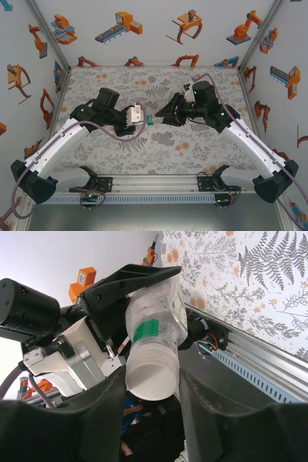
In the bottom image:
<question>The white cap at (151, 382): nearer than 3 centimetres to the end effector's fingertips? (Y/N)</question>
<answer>Y.</answer>
